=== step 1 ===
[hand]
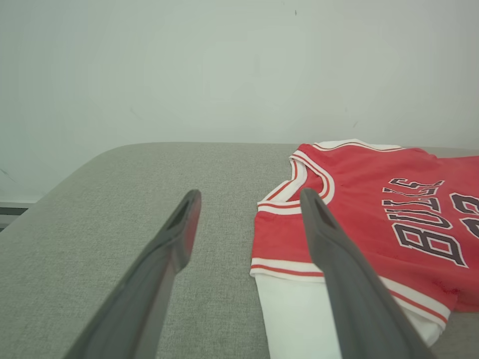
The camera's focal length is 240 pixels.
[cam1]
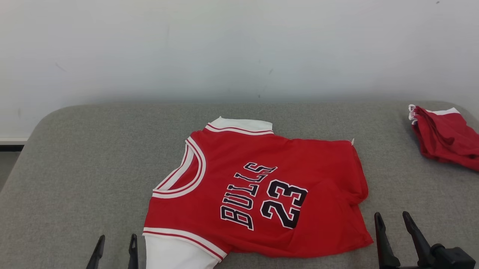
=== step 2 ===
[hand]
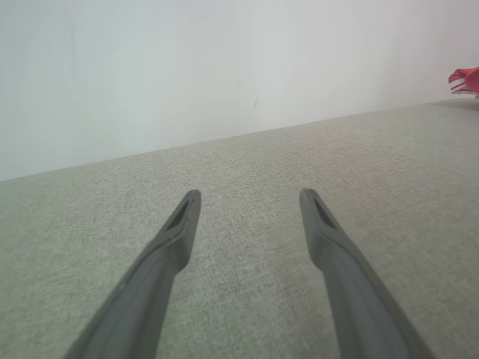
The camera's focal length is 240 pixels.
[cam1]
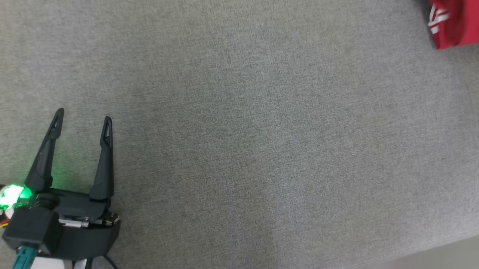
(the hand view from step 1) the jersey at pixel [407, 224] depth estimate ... 9.6in.
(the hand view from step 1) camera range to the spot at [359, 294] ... 2.5in.
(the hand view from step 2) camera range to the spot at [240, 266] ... 4.8in.
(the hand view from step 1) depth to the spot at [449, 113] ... 24.2in.
